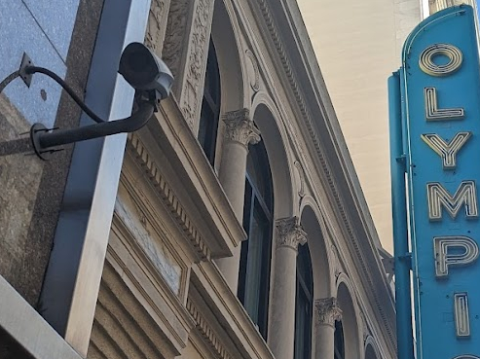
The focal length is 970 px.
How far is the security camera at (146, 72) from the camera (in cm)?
456.6
